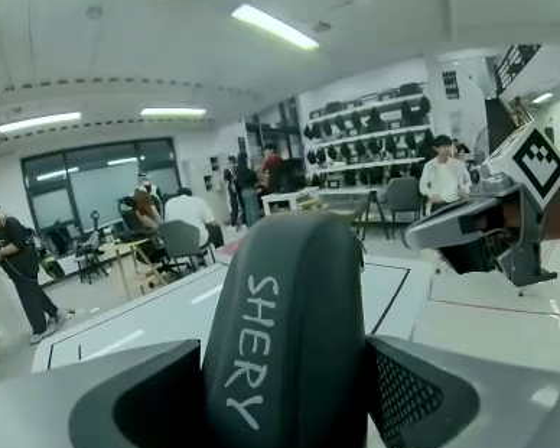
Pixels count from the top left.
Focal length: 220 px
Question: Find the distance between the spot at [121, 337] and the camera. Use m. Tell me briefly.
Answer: From where the picture was taken, the spot at [121, 337] is about 0.38 metres away.

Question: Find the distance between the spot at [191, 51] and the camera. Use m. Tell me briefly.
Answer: From where the picture was taken, the spot at [191, 51] is about 2.37 metres away.

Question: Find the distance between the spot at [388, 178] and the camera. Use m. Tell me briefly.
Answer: From where the picture was taken, the spot at [388, 178] is about 2.97 metres away.

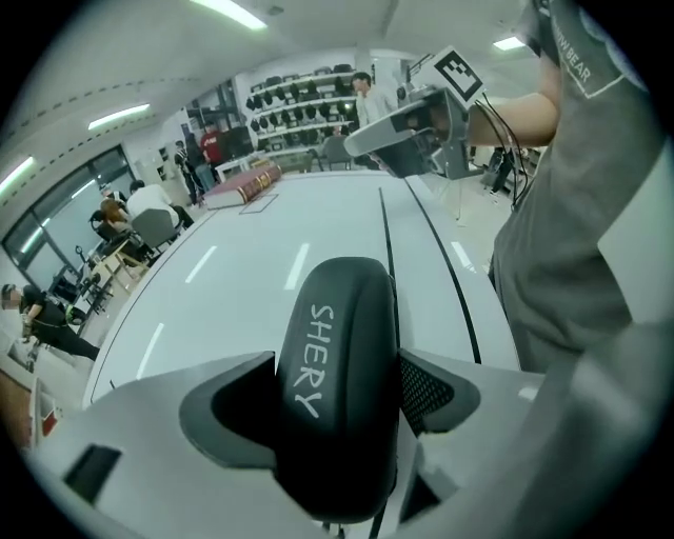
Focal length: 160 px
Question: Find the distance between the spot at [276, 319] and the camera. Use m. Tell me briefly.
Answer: From where the picture was taken, the spot at [276, 319] is about 0.15 metres away.

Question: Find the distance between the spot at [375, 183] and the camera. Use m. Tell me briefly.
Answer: From where the picture was taken, the spot at [375, 183] is about 0.38 metres away.

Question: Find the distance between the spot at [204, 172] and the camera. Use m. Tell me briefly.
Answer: From where the picture was taken, the spot at [204, 172] is about 2.24 metres away.

